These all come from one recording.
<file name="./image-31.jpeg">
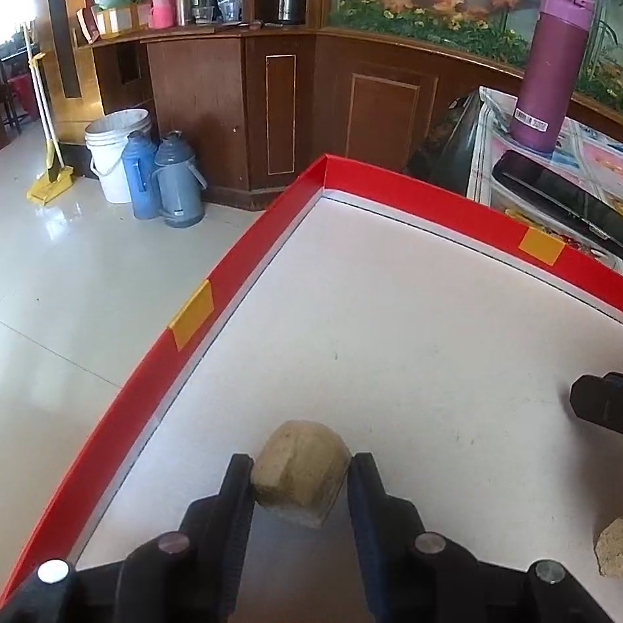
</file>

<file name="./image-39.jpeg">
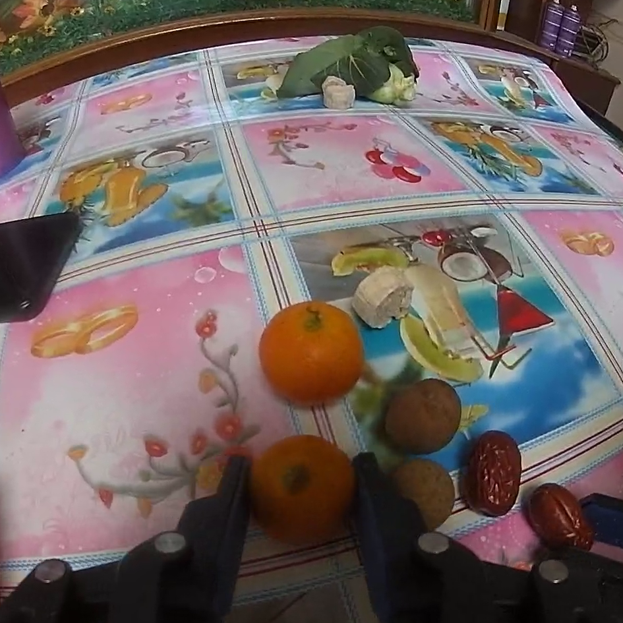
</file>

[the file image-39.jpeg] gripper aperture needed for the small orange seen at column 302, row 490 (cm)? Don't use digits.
three centimetres
